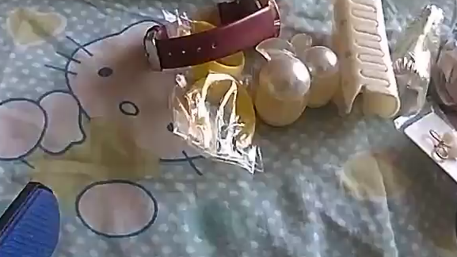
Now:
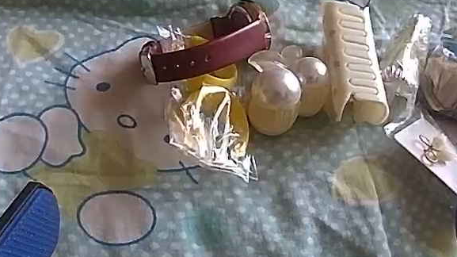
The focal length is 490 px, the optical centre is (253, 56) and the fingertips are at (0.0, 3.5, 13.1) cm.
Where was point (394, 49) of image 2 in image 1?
[406, 41]
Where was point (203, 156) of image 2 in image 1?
[208, 147]
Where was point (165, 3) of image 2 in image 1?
out of view
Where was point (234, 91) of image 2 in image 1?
[241, 79]
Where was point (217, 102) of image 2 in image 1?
[223, 91]
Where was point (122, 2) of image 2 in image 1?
out of view
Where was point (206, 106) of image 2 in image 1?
[212, 94]
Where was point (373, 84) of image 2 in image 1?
[384, 76]
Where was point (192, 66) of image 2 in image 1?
[198, 52]
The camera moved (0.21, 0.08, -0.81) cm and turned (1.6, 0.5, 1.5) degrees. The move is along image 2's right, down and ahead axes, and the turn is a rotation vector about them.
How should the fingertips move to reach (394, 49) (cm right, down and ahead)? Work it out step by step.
Match in image 1: (406, 41)
Lens distortion: small
Without the rotation = (406, 41) rotated by (-1.6, -0.5, -1.5) degrees = (401, 51)
Shift in x = 401 - 394 = 7 px, too small to triangulate
Estimated depth ≈ 27.0 cm
Right of the camera ≈ 8.0 cm
Down from the camera ≈ -0.4 cm
Offset = (right, down, depth) - fingertips = (8.0, -0.4, 27.0) - (0.0, 3.5, 13.1) = (8.0, -3.9, 13.9) cm
Would the fingertips close on that exact spot? no
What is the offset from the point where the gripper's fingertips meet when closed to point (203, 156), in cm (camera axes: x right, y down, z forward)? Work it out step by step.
Match in image 1: (208, 147)
Lens distortion: small
Without the rotation = (208, 147) rotated by (-1.6, -0.5, -1.5) degrees = (206, 163)
Shift in y = 163 - 156 = 7 px, too small to triangulate
Estimated depth ≈ 20.7 cm
Right of the camera = (x - centre x) × depth / focal length = (203 - 253) × 20.7 / 490 = -2.1 cm
Down from the camera = (y - centre y) × depth / focal length = (156 - 56) × 20.7 / 490 = 4.2 cm
Offset = (right, down, depth) - fingertips = (-2.1, 4.2, 20.7) - (0.0, 3.5, 13.1) = (-2.1, 0.7, 7.6) cm
Would the fingertips close on that exact spot? no
